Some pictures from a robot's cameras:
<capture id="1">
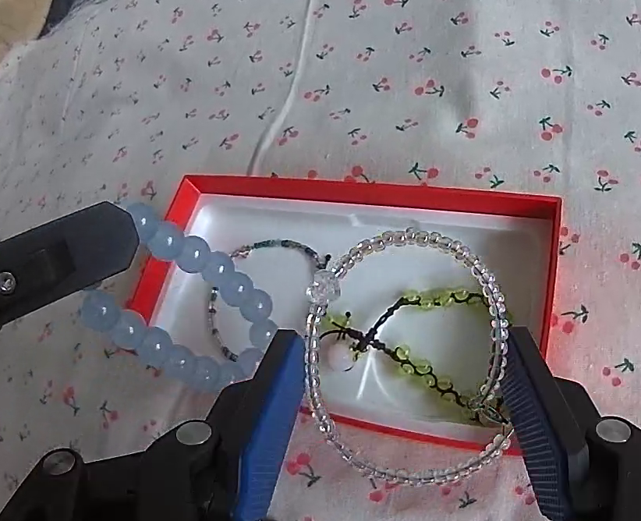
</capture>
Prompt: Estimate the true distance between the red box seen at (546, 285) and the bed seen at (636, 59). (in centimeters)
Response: 18.3 cm

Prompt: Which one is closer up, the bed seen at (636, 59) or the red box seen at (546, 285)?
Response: The red box

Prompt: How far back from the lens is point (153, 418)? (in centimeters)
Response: 24.1 cm

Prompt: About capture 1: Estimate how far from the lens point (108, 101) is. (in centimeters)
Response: 40.9 cm

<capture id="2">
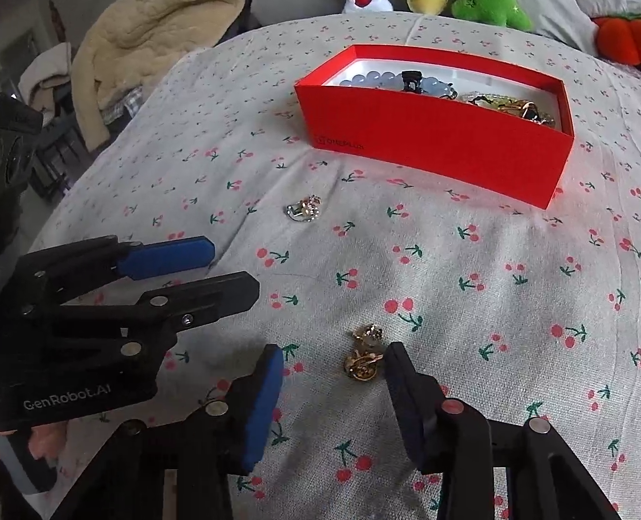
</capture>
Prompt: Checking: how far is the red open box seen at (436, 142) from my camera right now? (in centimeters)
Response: 16.0 cm

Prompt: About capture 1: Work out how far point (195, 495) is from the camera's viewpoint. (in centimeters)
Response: 7.1 cm

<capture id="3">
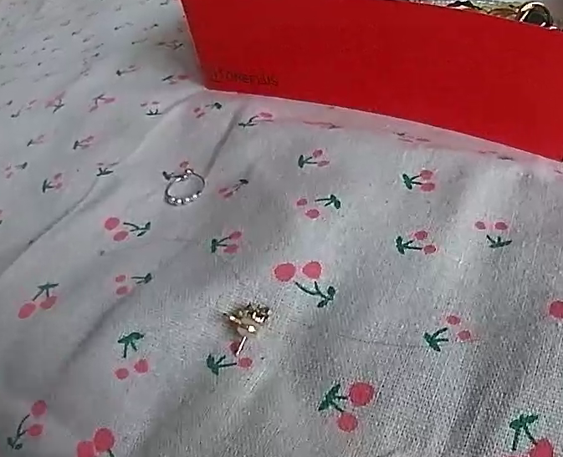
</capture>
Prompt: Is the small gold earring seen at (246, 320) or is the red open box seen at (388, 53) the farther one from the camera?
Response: The red open box

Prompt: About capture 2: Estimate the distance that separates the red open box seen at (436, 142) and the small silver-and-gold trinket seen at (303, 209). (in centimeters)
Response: 9.0 cm

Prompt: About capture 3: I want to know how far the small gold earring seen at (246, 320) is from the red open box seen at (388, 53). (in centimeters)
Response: 12.1 cm

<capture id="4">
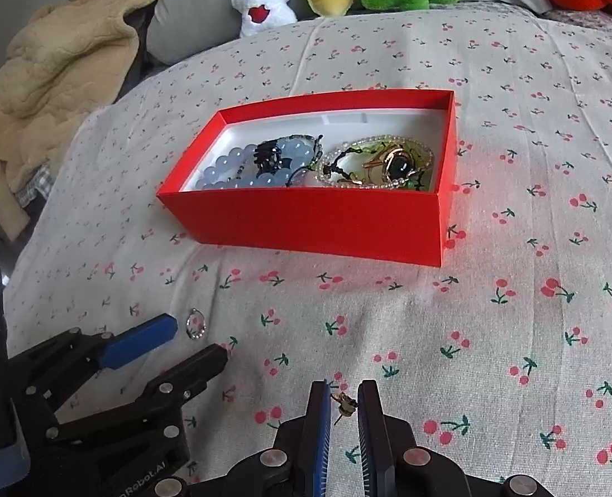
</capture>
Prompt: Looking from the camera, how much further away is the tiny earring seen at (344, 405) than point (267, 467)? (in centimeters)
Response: 7.3 cm

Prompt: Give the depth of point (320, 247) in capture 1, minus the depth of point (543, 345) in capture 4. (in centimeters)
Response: 9.0 cm

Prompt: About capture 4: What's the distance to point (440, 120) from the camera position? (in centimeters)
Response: 18.5 cm

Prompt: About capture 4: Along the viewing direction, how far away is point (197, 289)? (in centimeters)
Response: 21.8 cm

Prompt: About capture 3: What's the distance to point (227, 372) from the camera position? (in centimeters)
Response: 13.1 cm

